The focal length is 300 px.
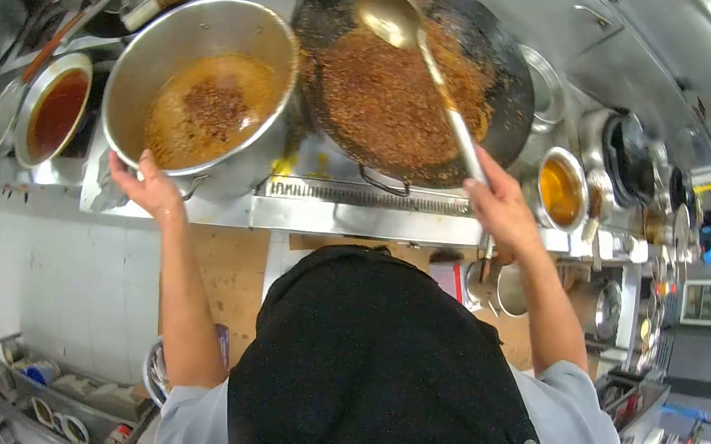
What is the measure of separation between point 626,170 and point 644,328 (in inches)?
39.22

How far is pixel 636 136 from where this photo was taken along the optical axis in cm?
109.0

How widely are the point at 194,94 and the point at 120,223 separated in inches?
47.28

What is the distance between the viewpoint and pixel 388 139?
0.642 m

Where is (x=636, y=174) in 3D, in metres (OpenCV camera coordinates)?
(1.498, -0.271, 1.081)

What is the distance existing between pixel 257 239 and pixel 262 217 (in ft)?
3.719

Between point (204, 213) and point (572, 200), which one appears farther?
point (572, 200)

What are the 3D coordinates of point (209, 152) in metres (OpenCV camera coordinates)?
(-0.304, -0.143, 0.565)

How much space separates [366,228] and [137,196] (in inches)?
22.09

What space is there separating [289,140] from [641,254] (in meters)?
1.789

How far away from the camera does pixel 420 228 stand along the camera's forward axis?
83.5cm

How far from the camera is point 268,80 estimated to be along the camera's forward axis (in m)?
0.615

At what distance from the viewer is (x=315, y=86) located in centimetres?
60.9

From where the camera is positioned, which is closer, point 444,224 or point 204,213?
point 204,213

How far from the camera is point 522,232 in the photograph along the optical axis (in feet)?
1.204

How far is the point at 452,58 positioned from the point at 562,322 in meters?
0.763

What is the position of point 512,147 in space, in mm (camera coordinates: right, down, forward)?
(395, -193, 679)

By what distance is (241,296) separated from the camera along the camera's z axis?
1.572 meters

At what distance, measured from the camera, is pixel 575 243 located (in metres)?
0.951

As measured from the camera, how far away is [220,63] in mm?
599
